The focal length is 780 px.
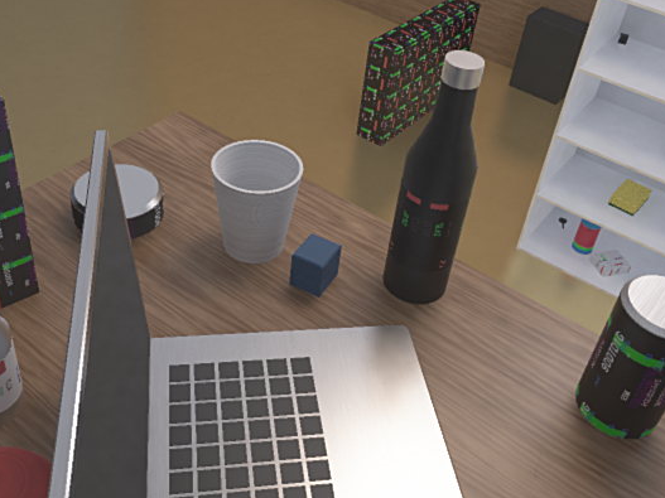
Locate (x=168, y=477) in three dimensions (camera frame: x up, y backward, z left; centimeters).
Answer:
(-15.6, -54.2, 11.2)

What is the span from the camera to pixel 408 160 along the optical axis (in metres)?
0.634

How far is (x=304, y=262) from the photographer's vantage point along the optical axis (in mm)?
685

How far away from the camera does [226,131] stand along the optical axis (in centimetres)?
253.4

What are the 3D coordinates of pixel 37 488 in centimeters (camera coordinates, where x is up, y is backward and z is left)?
(-14.0, -46.4, 17.2)

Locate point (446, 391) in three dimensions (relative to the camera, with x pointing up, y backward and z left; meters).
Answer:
(-0.115, -0.637, -0.092)

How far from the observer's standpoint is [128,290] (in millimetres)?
523

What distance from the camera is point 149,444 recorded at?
0.559 meters

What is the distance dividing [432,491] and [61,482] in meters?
0.308

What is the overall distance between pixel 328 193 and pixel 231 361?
0.258 m

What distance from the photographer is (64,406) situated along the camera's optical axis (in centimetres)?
34.0

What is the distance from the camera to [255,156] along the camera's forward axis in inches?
28.58

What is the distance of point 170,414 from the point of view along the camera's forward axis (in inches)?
22.80

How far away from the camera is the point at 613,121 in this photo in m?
2.055
